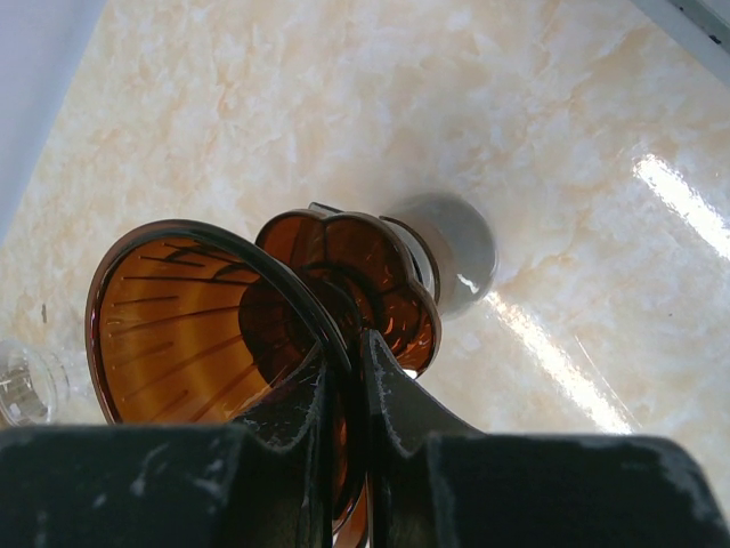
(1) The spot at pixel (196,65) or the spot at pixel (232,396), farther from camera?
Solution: the spot at pixel (196,65)
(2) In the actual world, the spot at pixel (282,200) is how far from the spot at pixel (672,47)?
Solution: approx. 11.0 in
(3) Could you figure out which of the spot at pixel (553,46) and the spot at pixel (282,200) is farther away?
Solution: the spot at pixel (282,200)
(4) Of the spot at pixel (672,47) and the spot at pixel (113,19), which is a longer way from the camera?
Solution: the spot at pixel (113,19)
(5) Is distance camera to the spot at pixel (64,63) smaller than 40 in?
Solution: yes
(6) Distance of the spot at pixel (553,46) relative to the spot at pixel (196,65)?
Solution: approx. 11.5 in
